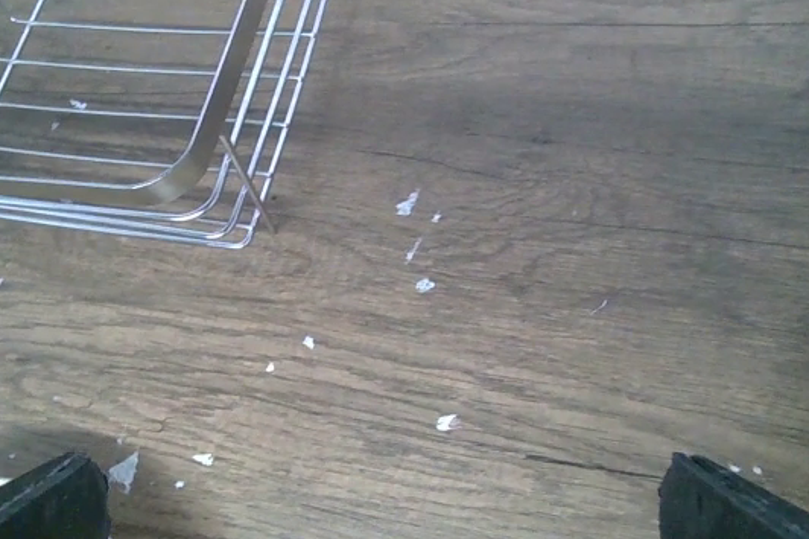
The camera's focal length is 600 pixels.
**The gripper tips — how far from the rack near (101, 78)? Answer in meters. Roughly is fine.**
0.38

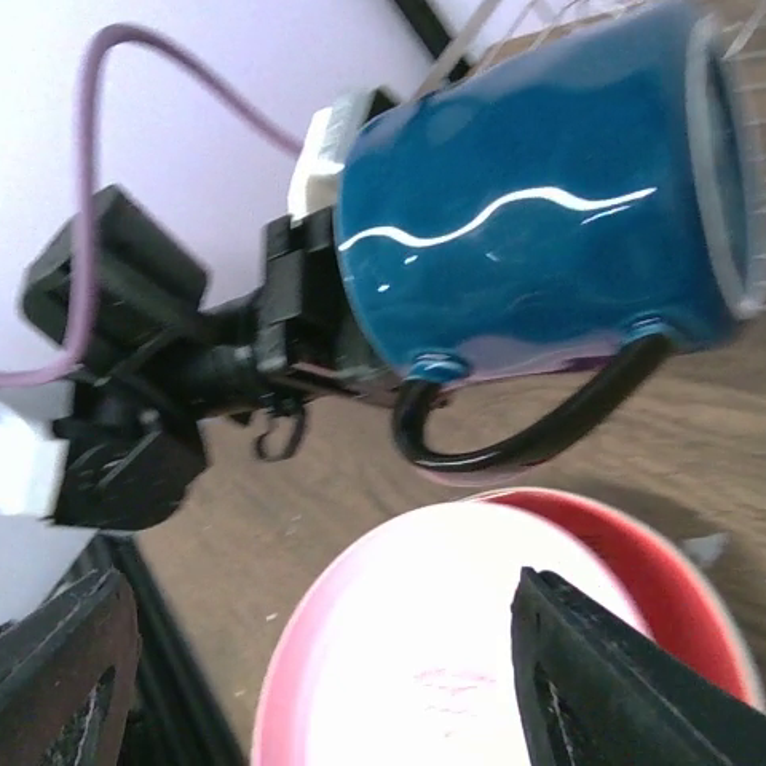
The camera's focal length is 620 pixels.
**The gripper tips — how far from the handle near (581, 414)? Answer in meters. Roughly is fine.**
0.08

